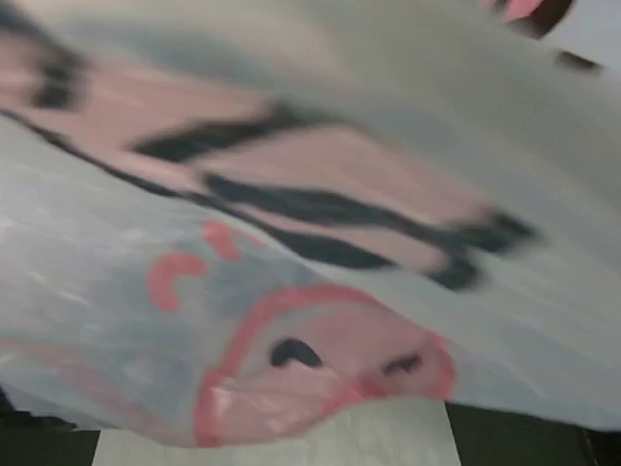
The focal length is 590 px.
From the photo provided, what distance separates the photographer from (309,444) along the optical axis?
204mm

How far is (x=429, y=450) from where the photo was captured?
0.621 feet

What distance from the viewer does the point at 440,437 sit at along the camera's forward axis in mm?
188

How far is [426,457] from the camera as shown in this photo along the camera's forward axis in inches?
7.48

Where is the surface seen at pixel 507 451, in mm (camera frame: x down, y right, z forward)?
(41, 37, 109)

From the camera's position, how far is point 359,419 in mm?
197

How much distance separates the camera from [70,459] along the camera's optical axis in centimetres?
11.8

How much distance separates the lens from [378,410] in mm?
194

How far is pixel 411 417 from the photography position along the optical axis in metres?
0.19

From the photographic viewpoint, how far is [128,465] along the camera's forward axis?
0.769ft
